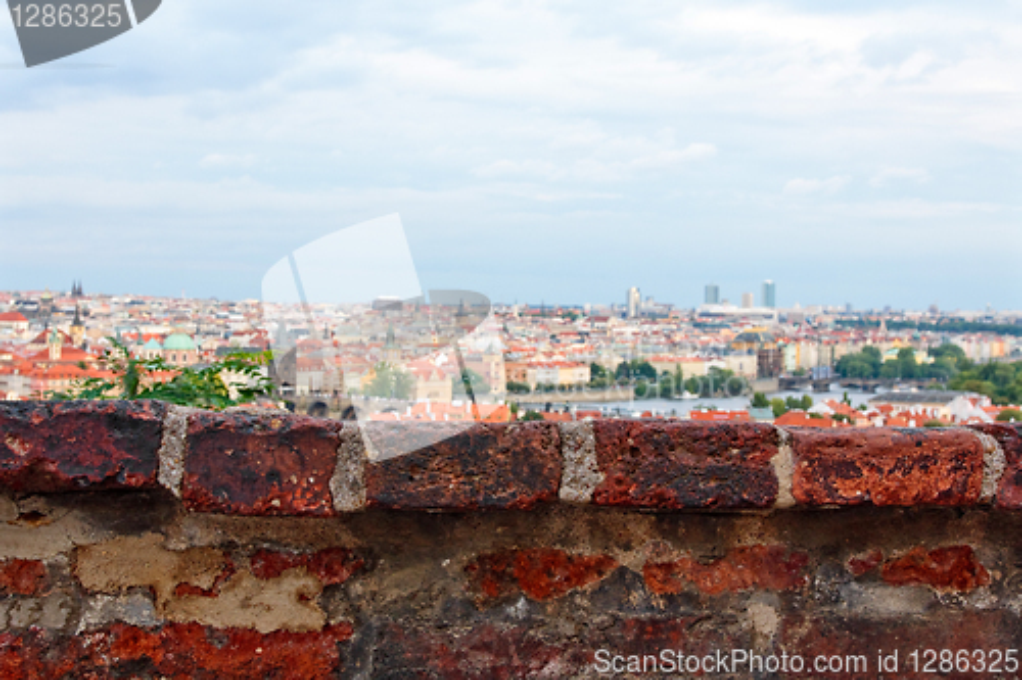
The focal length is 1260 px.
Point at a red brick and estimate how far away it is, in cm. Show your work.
Pixel: (465, 466)
Opposite edges: (366, 472), (559, 462)
Span in the image = sqrt((559 - 366)^2 + (472 - 462)^2) = 193 px
Actual span ≈ 12.5 cm
Distance = focal length * actual span / span in the image = 1260 * 12.5 / 193 = 81.6 cm
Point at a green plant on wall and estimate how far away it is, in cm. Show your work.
Pixel: (178, 382)
Opposite edges: (45, 395), (270, 380)
Span in the image = sqrt((270 - 45)^2 + (395 - 380)^2) = 225 px
Actual span ≈ 22.0 cm
Distance = focal length * actual span / span in the image = 1260 * 22.0 / 225 = 123.2 cm
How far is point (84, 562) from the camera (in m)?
0.838
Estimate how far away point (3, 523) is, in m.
0.832
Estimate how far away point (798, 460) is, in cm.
83.5
